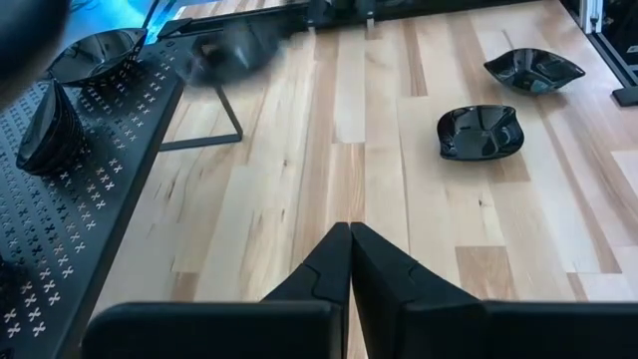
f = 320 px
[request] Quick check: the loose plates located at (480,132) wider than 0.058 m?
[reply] Yes.
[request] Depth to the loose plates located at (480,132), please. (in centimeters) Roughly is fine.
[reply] 37 cm.
